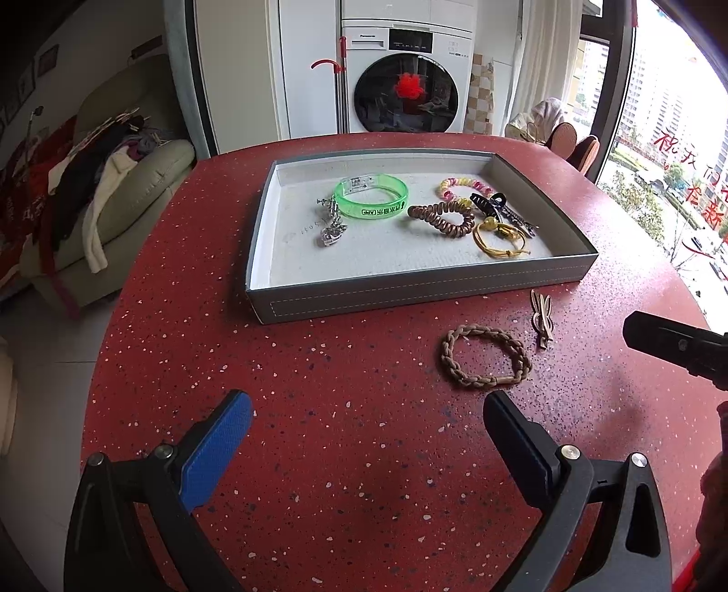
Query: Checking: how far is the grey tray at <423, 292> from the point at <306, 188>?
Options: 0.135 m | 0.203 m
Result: 0.203 m
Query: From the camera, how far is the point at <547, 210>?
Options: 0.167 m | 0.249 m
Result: 0.249 m
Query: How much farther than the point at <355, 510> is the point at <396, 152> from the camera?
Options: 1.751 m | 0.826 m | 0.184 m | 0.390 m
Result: 0.184 m
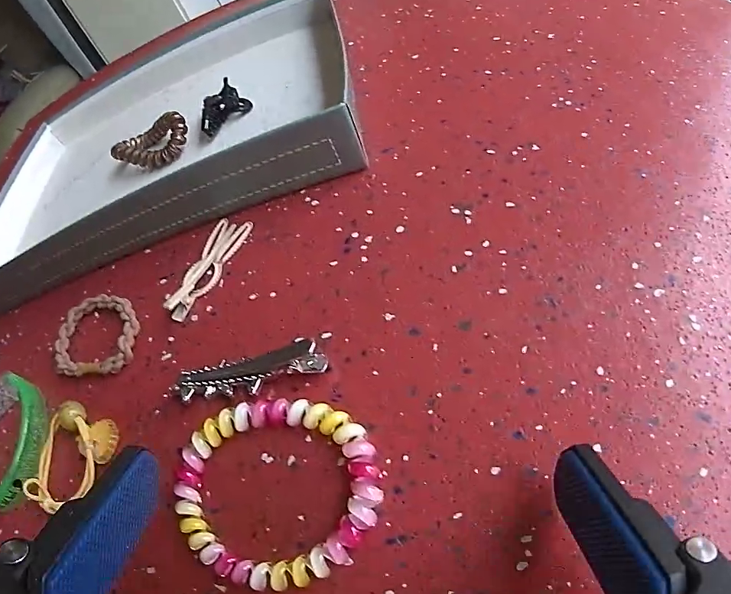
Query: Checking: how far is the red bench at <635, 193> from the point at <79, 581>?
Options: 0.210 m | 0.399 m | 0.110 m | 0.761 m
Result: 0.210 m
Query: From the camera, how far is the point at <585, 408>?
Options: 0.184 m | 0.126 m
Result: 0.126 m
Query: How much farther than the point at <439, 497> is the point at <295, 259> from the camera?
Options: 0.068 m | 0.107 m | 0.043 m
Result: 0.068 m
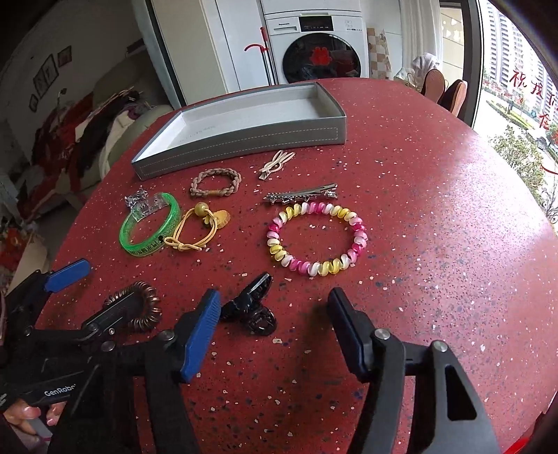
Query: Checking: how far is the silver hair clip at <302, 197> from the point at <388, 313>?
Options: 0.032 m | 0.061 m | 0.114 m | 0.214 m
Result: 0.114 m
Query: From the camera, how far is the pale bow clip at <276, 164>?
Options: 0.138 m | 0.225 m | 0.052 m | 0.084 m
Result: 0.225 m
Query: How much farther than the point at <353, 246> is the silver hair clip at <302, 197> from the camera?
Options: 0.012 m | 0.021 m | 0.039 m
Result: 0.039 m
